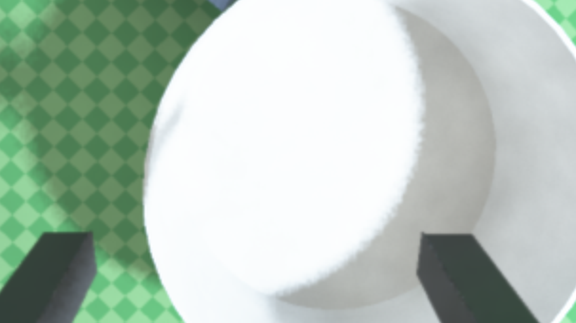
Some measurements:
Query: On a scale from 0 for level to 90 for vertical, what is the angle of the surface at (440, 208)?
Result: 0°
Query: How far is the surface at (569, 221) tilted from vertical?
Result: 1°
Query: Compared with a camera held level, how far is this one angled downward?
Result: 76°
